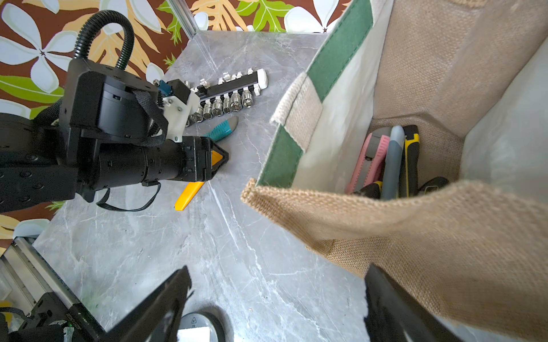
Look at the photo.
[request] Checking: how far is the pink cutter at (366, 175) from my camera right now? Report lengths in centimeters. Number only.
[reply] 29
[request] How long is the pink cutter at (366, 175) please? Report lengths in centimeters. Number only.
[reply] 10
